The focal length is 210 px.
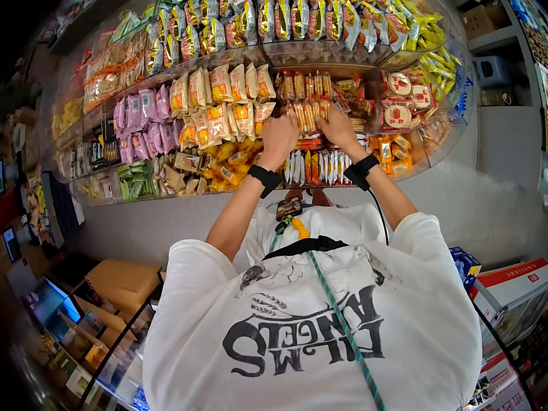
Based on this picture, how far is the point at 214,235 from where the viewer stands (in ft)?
1.384

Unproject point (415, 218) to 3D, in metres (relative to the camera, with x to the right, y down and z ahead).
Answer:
(0.260, 0.022, 0.328)

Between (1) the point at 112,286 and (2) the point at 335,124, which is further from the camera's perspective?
(1) the point at 112,286

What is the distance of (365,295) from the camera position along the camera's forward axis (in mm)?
232

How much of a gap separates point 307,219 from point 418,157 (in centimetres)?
70.8

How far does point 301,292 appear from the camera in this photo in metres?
0.276

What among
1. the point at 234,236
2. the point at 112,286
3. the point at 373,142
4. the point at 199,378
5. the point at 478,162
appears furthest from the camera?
the point at 112,286

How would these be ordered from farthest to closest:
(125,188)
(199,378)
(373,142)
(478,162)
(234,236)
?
1. (478,162)
2. (125,188)
3. (373,142)
4. (234,236)
5. (199,378)

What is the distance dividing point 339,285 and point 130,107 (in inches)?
26.72

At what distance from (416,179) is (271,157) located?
4.902 ft

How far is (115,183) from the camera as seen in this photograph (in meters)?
0.993

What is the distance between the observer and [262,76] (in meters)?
0.478

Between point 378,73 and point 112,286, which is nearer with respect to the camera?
point 378,73

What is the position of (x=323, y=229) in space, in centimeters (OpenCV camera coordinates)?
(10.8, 5.2, 44.9)

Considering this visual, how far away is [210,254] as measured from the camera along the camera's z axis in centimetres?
35.0

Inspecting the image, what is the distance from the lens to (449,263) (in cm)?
20.9

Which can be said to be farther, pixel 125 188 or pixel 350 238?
pixel 125 188

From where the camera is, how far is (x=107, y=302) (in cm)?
186.3

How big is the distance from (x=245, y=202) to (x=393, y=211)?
0.313 metres

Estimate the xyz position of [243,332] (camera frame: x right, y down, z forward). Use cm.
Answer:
(-3.9, 14.7, 21.3)

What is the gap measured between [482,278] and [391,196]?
198.5 centimetres

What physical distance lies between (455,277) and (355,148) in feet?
1.041

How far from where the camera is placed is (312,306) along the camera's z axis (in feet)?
0.847
